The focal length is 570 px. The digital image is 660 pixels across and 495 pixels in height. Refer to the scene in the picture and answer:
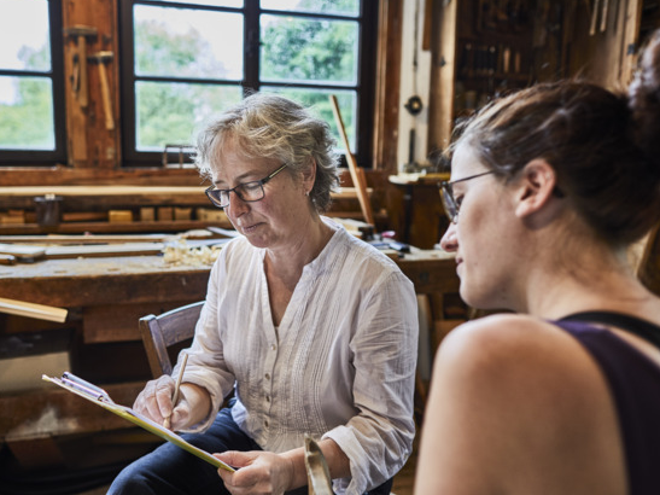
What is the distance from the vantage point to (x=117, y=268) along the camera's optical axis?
7.96 ft

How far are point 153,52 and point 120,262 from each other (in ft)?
6.80

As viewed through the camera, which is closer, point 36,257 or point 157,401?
point 157,401

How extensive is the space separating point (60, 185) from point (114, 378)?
1.51 meters

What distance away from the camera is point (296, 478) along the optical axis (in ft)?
4.28

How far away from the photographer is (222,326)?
1778 mm

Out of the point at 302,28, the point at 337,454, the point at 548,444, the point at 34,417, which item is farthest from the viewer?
the point at 302,28

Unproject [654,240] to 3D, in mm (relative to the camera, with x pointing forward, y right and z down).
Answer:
(4214, 2307, -45)

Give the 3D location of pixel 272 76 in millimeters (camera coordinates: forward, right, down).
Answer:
(4375, -447, -1311)

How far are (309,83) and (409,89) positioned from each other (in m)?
0.78

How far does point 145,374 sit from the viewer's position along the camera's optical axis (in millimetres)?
3184

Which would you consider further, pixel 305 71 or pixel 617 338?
pixel 305 71

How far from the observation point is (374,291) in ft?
4.96

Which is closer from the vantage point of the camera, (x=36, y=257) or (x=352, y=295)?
(x=352, y=295)

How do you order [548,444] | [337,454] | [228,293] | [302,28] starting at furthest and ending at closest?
[302,28] > [228,293] > [337,454] > [548,444]

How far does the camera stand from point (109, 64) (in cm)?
378

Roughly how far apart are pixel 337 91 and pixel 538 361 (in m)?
4.20

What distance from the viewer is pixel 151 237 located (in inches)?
129

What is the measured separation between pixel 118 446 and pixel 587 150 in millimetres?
2881

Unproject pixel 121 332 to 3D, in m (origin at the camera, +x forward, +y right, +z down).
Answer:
(2.41, -0.91, 0.37)

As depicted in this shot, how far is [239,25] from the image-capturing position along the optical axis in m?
4.23

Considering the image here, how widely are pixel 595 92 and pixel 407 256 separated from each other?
6.84 ft

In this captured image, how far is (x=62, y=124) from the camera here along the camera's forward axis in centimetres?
382
